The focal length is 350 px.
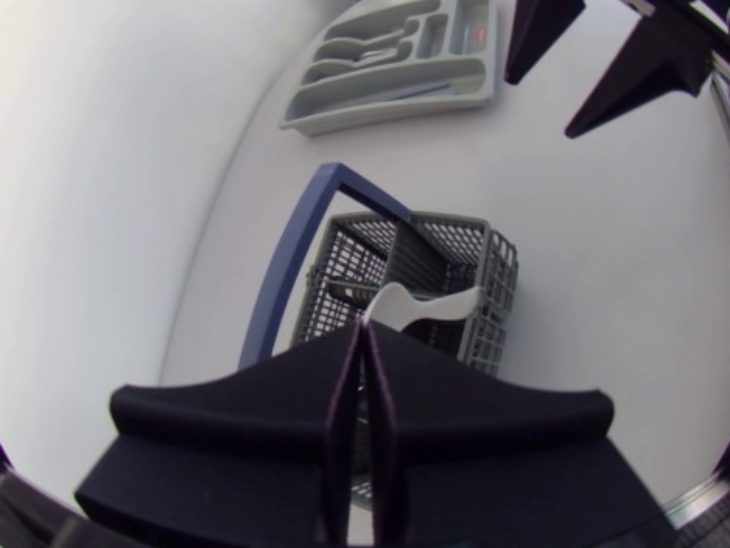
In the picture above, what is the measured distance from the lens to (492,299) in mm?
243

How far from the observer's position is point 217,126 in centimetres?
69.3

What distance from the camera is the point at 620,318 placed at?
254 millimetres

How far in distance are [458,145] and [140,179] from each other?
0.581m

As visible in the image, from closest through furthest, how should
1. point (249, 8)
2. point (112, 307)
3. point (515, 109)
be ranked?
point (515, 109), point (112, 307), point (249, 8)

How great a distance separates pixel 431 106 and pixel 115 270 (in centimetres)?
61.7

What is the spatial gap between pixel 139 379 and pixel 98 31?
71.1cm

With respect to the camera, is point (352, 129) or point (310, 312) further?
point (352, 129)

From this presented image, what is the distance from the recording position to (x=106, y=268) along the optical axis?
537 mm

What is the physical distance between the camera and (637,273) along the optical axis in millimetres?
254

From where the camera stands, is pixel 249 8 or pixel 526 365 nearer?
pixel 526 365

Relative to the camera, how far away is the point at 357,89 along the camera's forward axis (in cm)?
52.2

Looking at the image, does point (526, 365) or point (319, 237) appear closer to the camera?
point (526, 365)

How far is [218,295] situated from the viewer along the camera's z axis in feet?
1.929

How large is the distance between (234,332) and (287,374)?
51.3cm

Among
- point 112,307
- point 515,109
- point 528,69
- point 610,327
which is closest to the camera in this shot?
point 528,69

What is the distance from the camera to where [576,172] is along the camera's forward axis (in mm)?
313

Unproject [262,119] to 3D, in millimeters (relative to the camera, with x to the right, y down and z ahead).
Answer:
(-234, -348, 720)

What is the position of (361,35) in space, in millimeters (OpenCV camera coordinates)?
(-6, -480, 594)

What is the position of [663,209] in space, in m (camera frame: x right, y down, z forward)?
(0.292, -0.056, 0.248)

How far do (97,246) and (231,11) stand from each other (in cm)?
63.5

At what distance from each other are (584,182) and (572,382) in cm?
19.9

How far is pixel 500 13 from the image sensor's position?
435 millimetres
